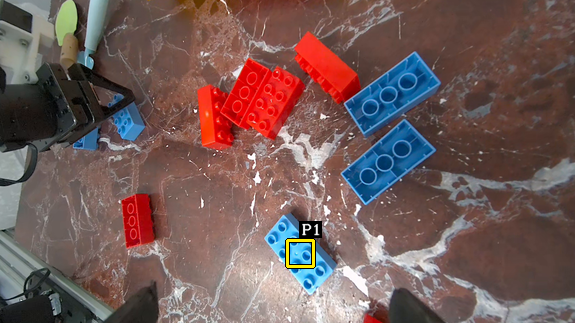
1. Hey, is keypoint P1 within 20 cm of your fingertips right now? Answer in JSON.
{"value": true}
